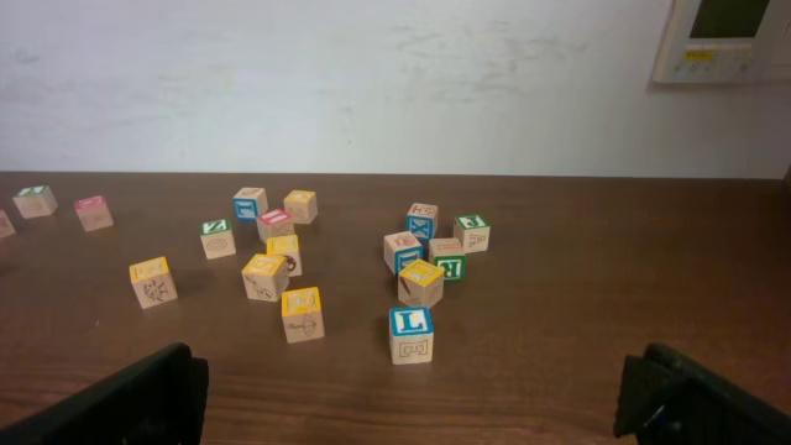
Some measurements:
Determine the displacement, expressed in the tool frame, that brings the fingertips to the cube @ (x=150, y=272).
8.9 inches to the left, 4.9 inches down, 9.5 inches forward
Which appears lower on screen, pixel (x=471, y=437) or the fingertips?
pixel (x=471, y=437)
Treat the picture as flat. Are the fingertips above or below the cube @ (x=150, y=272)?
below
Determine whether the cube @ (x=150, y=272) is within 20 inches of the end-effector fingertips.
yes
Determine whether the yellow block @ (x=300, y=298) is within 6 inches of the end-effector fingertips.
no
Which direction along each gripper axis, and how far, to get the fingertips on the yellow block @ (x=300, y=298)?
3.0 inches to the left, 4.9 inches down, 8.0 inches forward
